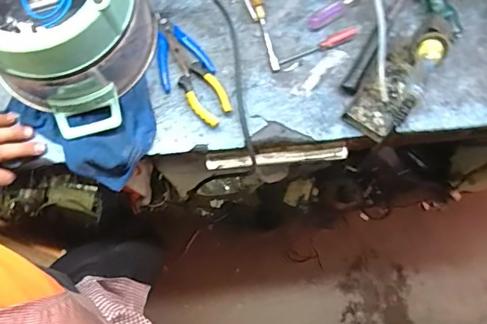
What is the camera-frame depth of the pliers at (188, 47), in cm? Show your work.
Opposite edges: (166, 19), (166, 93)
Physical size across the line of sight ≈ 11.3 cm
Size in pixels = 93 - 19 = 74 px
Focal length ≈ 440 px
Distance from the camera = focal length · physical size / size in pixels = 440 · 11.3 / 74 = 67.2 cm
